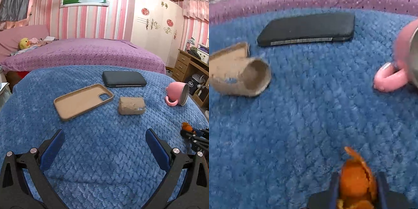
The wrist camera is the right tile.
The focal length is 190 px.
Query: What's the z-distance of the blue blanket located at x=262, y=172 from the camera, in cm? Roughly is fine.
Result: 13 cm
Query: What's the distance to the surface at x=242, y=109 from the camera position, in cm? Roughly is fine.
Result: 19 cm
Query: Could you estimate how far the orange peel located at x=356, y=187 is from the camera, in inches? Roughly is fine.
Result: 4 in
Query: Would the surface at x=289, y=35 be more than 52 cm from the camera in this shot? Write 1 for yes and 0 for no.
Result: 0
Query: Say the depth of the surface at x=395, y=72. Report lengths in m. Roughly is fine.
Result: 0.19 m
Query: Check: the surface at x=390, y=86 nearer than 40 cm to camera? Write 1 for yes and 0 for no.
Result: 1
